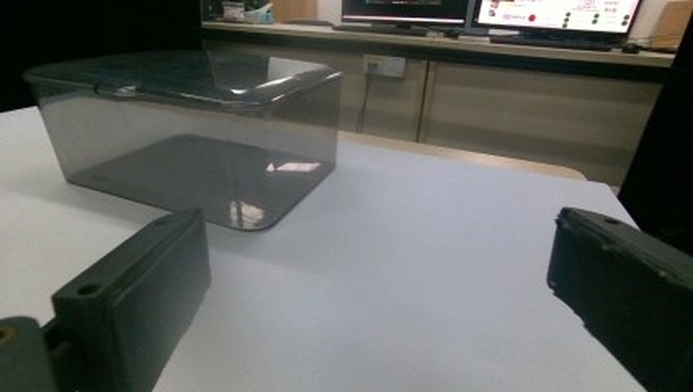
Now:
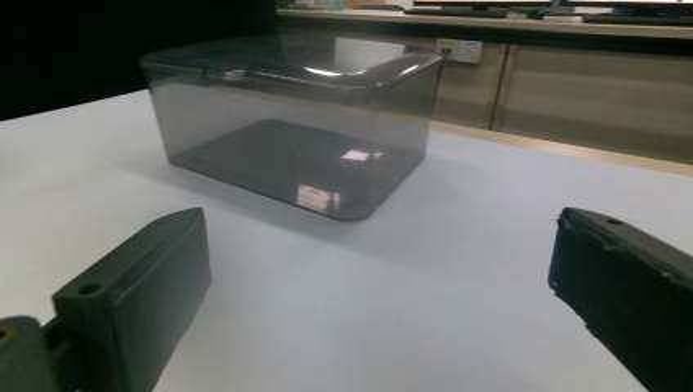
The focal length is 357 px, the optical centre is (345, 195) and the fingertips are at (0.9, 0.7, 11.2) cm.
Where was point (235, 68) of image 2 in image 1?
[127, 84]
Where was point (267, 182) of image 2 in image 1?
[170, 197]
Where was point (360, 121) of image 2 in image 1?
[257, 135]
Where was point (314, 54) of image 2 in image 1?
[215, 70]
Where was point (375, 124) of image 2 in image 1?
[274, 138]
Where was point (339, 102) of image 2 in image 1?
[234, 117]
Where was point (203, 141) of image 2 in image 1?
[102, 158]
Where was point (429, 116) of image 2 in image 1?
[337, 129]
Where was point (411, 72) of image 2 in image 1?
[307, 88]
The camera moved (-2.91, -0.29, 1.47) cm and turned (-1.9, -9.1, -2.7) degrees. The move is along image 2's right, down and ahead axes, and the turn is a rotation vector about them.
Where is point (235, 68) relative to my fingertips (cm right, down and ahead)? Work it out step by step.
In image 1: (127, 84)
Lens distortion: small
With the camera's turn undone = (127, 84) rotated by (1.9, 9.1, 2.7) degrees = (202, 72)
Disparity in x = 202 − 235 = -33 px
Pixels from centre = 202 − 345 = -143 px
Depth = (focal length × move right − pixels from centre × move ahead) / disparity = (357 × (-2.91) − (-143) × 1.47) / (-33) = (-1038.87 − (-210.21)) / (-33) = -828.66 / (-33) = 25.1 cm
Right of the camera = (x − centre x) × depth / focal length = (235 − 345) × 25.1 / 357 = -7.7 cm
Down from the camera = (y − centre y) × depth / focal length = (68 − 195) × 25.1 / 357 = -8.9 cm
Offset = (right, down, depth) − fingertips = (-7.7, -8.9, 25.1) − (0.9, 0.7, 11.2) = (-8.6, -9.6, 13.9) cm
Between the fingers? no
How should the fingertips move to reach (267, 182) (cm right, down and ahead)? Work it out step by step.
In image 1: (170, 197)
Lens distortion: small
With the camera's turn undone = (170, 197) rotated by (1.9, 9.1, 2.7) degrees = (236, 179)
Disparity in x = 236 − 267 = -31 px
Pixels from centre = 236 − 345 = -109 px
Depth = (focal length × move right − pixels from centre × move ahead) / disparity = (357 × (-2.91) − (-109) × 1.47) / (-31) = (-1038.87 − (-160.23)) / (-31) = -878.64 / (-31) = 28.3 cm
Right of the camera = (x − centre x) × depth / focal length = (267 − 345) × 28.3 / 357 = -6.2 cm
Down from the camera = (y − centre y) × depth / focal length = (182 − 195) × 28.3 / 357 = -1.0 cm
Offset = (right, down, depth) − fingertips = (-6.2, -1.0, 28.3) − (0.9, 0.7, 11.2) = (-7.1, -1.7, 17.1) cm
Between the fingers? no
